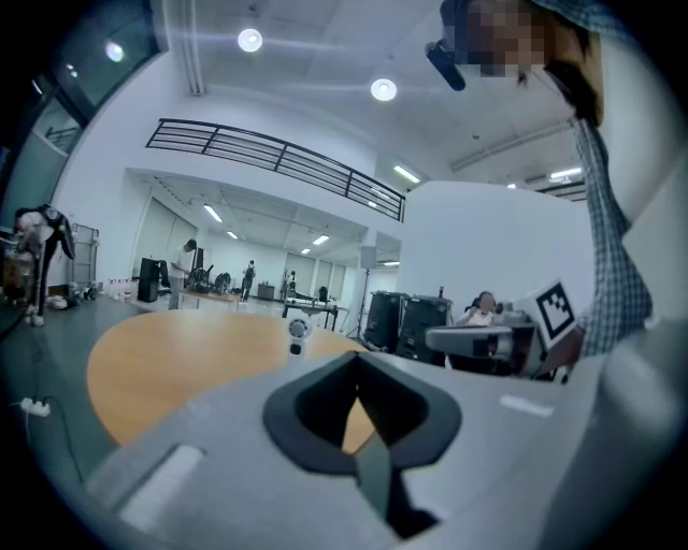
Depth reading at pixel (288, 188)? About 2.39 m
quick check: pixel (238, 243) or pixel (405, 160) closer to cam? Pixel (405, 160)
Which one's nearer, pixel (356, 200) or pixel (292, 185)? Pixel (292, 185)
